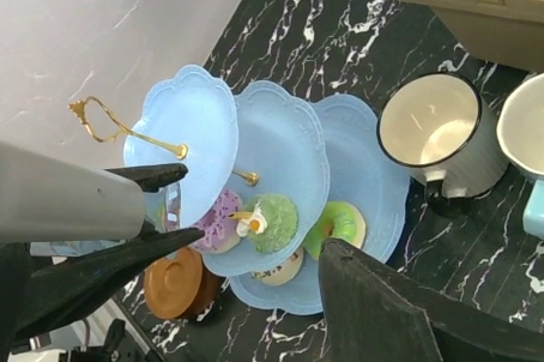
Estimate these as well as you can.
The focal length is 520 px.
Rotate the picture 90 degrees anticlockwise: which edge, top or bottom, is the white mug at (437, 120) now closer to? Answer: top
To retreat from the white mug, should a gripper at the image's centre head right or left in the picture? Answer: left
